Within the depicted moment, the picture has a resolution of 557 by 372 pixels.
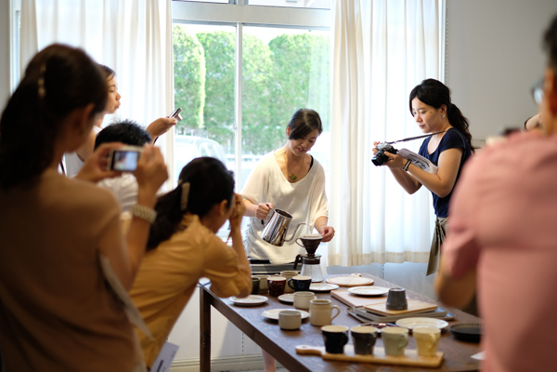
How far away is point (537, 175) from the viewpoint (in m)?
0.80

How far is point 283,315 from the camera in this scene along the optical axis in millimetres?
1737

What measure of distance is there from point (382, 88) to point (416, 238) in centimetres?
112

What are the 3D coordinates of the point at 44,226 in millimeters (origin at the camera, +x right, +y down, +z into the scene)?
(-439, 76, 964)

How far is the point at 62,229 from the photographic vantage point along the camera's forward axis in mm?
959

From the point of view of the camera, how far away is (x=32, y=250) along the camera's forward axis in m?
0.98

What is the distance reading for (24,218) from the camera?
0.97 metres

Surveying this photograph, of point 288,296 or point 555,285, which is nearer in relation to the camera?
point 555,285

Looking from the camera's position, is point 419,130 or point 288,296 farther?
point 419,130

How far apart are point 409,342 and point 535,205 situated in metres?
0.91

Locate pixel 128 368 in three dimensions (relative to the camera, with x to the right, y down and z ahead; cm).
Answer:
(-32, 39, 110)

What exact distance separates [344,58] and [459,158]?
1278 millimetres

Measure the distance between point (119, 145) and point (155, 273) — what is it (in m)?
0.49

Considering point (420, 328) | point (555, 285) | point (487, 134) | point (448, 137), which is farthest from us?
point (487, 134)

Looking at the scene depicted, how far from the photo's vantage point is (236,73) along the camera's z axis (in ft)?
12.3

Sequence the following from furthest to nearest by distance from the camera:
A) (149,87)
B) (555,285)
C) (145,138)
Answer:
(149,87) > (145,138) > (555,285)

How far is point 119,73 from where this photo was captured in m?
3.33

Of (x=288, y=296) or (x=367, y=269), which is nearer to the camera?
(x=288, y=296)

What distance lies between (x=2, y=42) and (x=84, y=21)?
0.54 metres

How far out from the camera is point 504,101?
4059mm

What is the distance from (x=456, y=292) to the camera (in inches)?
38.4

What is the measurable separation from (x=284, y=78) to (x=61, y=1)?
5.18 feet

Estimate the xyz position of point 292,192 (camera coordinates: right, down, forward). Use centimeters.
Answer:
(8, 4, 297)
